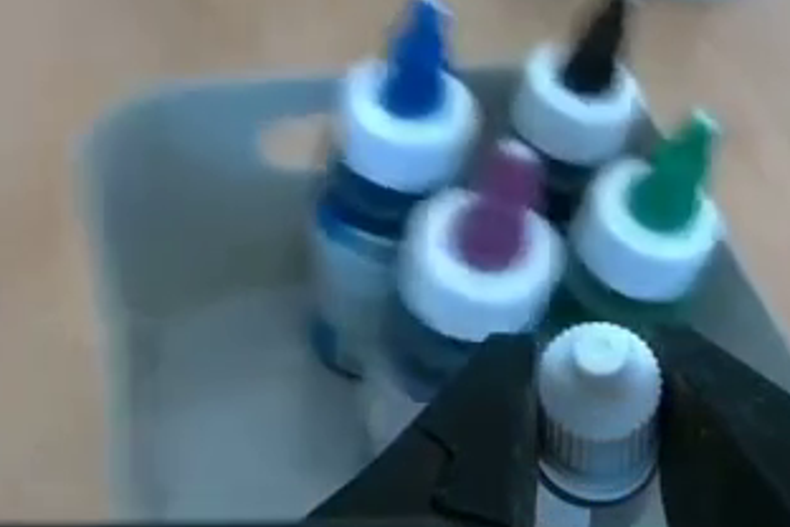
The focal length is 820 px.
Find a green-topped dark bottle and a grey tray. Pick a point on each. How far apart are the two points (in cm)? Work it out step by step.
Green-topped dark bottle: at (646, 231), depth: about 16.5 cm
Grey tray: at (241, 437), depth: about 21.8 cm
Offset across the image: about 11.4 cm
Depth offset = 21.8 - 16.5 = 5.3 cm
Total distance = sqrt(offset across the image^2 + depth offset^2) = sqrt(11.4^2 + 5.3^2) = 12.6 cm
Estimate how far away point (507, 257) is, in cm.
15.0
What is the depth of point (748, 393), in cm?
8.2
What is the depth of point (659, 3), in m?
0.402
